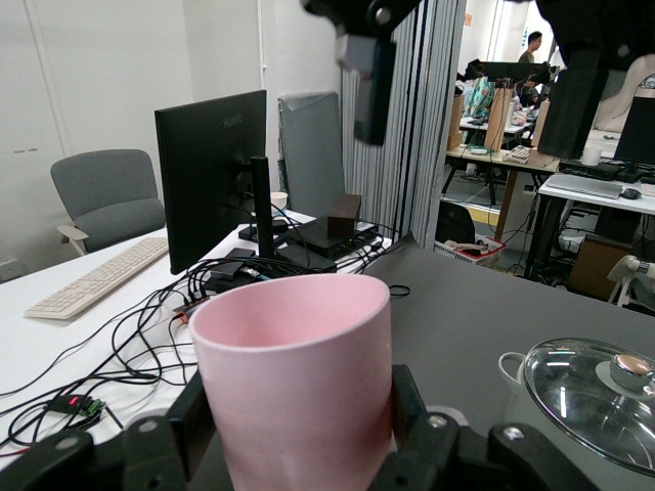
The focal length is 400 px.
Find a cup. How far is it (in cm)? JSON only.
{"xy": [298, 389], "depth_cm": 11.0}
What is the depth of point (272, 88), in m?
2.157
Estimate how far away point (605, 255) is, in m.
2.381
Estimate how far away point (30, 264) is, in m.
2.019
